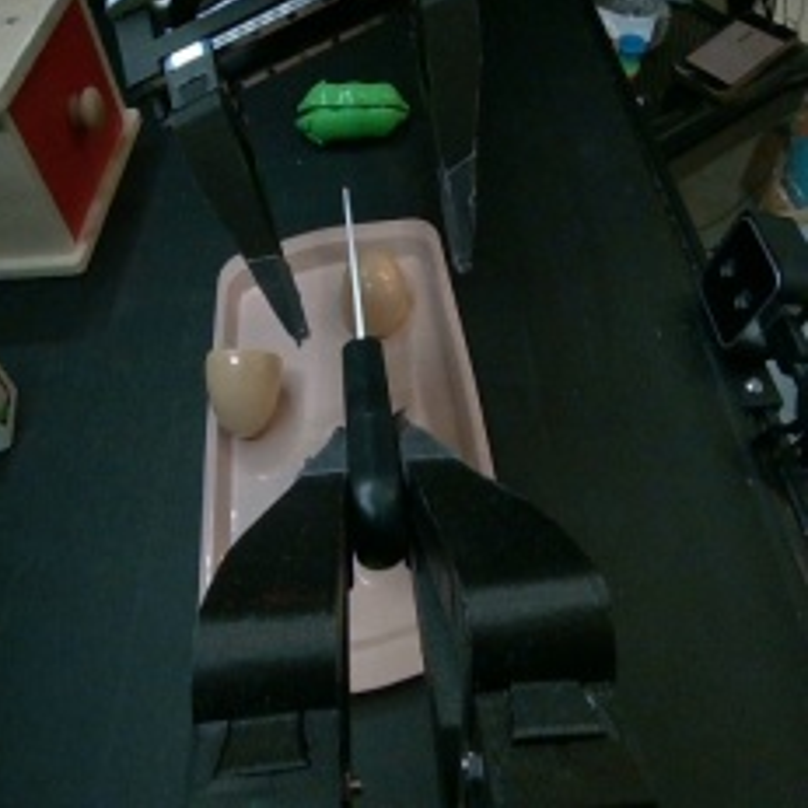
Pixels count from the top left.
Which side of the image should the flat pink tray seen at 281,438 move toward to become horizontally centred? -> right
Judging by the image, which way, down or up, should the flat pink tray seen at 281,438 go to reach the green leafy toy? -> up
